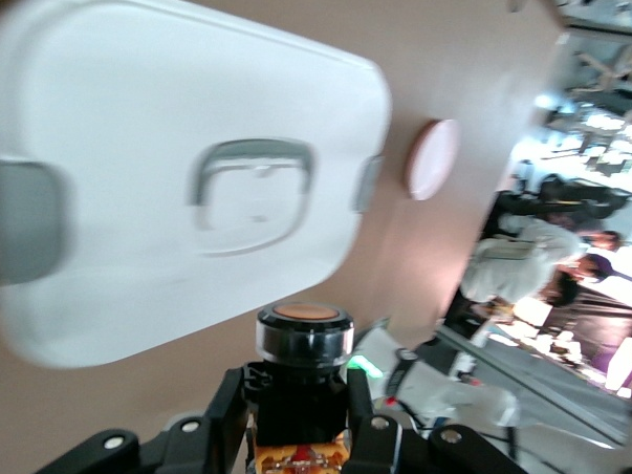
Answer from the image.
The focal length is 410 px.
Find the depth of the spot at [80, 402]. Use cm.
roughly 47.4 cm
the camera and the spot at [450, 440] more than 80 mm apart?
yes
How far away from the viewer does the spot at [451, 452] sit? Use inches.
roughly 4.0 in
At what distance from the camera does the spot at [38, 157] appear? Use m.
roughly 0.203 m
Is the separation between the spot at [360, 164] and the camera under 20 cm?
no
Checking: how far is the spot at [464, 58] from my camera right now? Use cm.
roughly 81.1 cm
